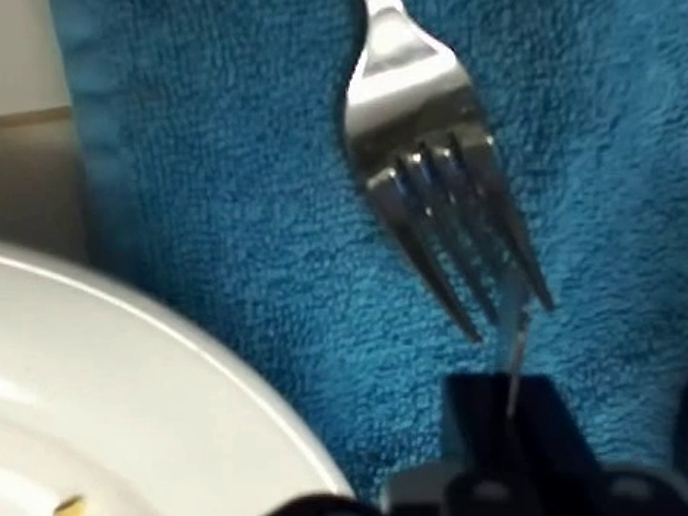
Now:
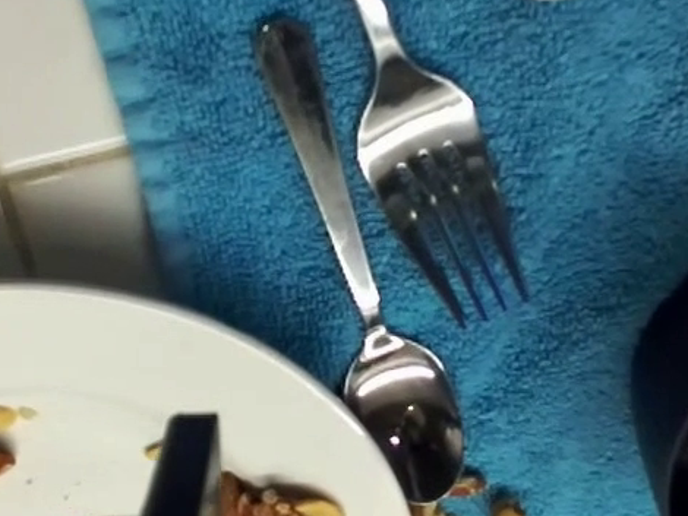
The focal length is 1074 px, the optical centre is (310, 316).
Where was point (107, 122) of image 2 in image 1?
[46, 74]
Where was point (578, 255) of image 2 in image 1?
[603, 291]
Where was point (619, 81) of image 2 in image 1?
[641, 70]
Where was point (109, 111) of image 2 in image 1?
[49, 60]
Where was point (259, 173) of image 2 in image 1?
[226, 142]
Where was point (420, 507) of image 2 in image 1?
out of view
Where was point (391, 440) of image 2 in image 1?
out of view
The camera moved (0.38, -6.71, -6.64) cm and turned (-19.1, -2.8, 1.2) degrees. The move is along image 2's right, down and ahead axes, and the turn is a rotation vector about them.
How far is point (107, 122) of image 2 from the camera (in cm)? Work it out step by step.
Match in image 1: (46, 74)
Lens distortion: small
Corrected for the turn = (46, 74) rotated by (19.1, 2.8, -1.2) degrees = (58, -338)
Disparity in y = -338 - 122 = -460 px
Pixels from centre = -338 - 316 = -654 px
Depth = (focal length * move down - pixels from centre * move ahead) / disparity = (1074 * (-6.71) - (-654) * (-6.64)) / (-460) = (-7206.54 - 4342.56) / (-460) = -11549.1 / (-460) = 25.1 cm
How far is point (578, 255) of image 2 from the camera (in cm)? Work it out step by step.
Match in image 1: (603, 291)
Lens distortion: small
Corrected for the turn = (603, 291) rotated by (19.1, 2.8, -1.2) degrees = (678, -95)
Disparity in y = -95 - 255 = -350 px
Pixels from centre = -95 - 316 = -411 px
Depth = (focal length * move down - pixels from centre * move ahead) / disparity = (1074 * (-6.71) - (-411) * (-6.64)) / (-350) = (-7206.54 - 2729.04) / (-350) = -9935.58 / (-350) = 28.4 cm
